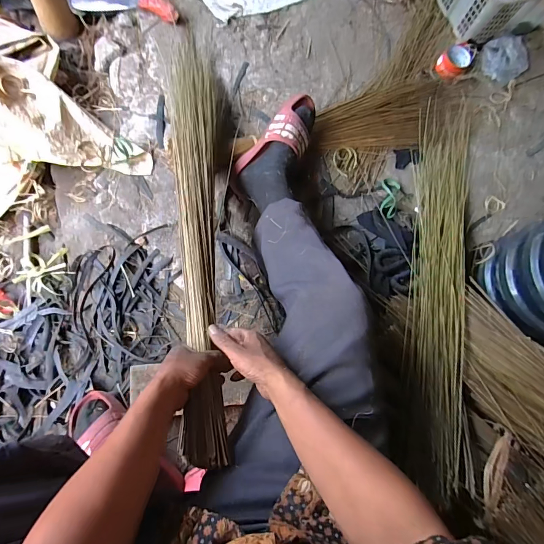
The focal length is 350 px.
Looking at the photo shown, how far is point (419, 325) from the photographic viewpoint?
72.2 cm

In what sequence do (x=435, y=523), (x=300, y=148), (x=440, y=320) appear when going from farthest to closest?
(x=300, y=148)
(x=440, y=320)
(x=435, y=523)

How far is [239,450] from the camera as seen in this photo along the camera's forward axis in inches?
19.70

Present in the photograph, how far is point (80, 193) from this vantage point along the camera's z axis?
80.5cm

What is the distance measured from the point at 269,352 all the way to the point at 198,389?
0.402ft

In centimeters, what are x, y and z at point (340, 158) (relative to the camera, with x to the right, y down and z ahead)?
(17.4, -29.0, 89.1)

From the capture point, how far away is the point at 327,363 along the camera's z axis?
0.502 meters

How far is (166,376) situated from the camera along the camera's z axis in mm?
469

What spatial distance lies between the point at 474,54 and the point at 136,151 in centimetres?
96.7

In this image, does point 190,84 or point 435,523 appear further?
point 190,84

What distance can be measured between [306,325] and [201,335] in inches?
6.69

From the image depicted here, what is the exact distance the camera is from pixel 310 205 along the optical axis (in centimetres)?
86.1

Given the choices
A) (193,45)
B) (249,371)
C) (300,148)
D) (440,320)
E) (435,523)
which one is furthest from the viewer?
(193,45)

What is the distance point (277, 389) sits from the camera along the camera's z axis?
46.8 centimetres

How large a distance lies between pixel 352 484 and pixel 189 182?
1.865ft

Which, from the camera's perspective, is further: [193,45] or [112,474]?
[193,45]

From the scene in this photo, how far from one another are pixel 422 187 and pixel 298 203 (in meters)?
0.378

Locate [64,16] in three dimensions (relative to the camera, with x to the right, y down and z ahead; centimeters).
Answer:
(-50.1, -61.4, 83.1)

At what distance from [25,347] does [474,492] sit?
35.70 inches

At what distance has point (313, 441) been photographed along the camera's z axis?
1.350 ft

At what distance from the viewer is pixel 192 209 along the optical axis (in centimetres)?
65.9

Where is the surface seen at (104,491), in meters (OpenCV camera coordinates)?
(-0.169, 0.221, 0.342)

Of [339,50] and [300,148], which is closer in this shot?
[300,148]
